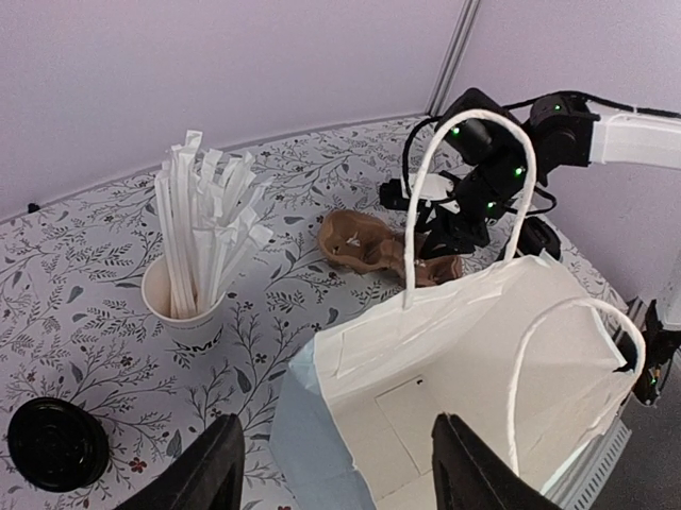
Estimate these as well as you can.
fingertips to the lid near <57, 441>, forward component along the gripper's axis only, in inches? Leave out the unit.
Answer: 2.8
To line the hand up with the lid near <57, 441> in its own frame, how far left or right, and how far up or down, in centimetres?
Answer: 26.1 left; 17.6 down
